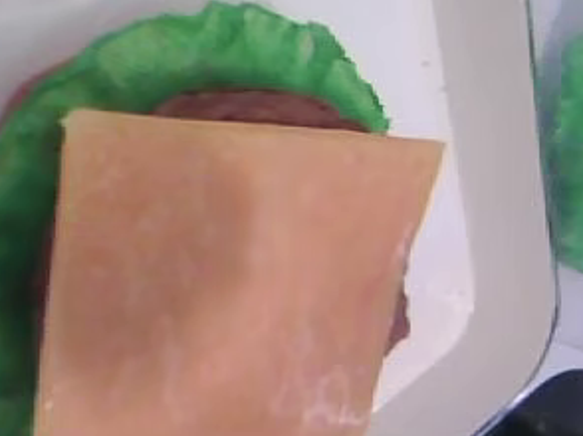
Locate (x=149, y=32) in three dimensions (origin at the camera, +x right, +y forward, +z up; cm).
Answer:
(-2.7, 18.6, 3.6)

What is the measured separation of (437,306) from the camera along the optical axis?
1.045 feet

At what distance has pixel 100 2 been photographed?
205mm

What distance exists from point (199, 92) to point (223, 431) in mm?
67

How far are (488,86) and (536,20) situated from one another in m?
0.037

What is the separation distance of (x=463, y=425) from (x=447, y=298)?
4.1 centimetres

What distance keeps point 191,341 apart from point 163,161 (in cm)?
3.7

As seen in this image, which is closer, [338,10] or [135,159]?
[135,159]

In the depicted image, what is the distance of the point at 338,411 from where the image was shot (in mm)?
213

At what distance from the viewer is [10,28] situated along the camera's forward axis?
0.193 m

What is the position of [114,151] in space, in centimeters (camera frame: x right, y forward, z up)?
(-2.9, 15.6, 1.1)

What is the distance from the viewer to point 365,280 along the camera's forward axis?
20.6 cm

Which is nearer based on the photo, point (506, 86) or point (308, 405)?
point (308, 405)

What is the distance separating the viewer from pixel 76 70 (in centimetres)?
17.9

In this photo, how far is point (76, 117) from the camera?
150 millimetres

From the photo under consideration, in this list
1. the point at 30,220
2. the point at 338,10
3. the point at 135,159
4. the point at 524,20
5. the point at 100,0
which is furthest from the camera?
the point at 524,20

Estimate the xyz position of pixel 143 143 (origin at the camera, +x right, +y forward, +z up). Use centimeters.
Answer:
(-2.4, 16.0, 1.2)

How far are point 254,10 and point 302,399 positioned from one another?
8.2 centimetres

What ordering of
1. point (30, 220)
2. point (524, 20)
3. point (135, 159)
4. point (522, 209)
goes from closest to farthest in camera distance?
point (135, 159) < point (30, 220) < point (524, 20) < point (522, 209)

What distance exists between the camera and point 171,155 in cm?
16.4

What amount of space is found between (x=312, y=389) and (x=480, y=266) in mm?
132

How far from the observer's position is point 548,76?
31.3 cm

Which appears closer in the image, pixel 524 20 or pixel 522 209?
pixel 524 20
